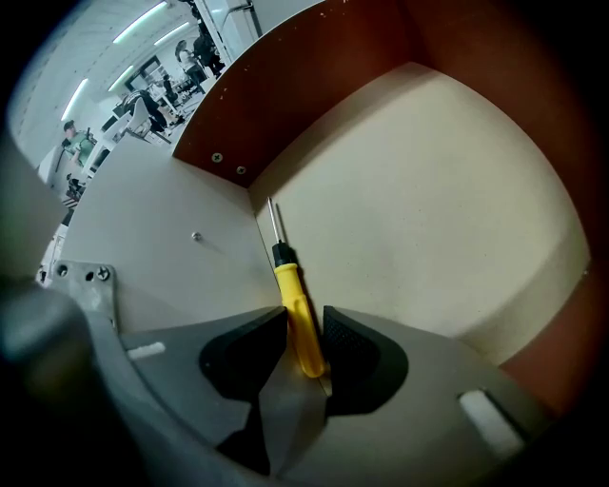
| sensor-to-yellow-handled screwdriver distance | 10.2 centimetres |
| relative depth the spot at pixel (x=273, y=185) wrt the spot at pixel (x=298, y=350) | 5.3 centimetres |
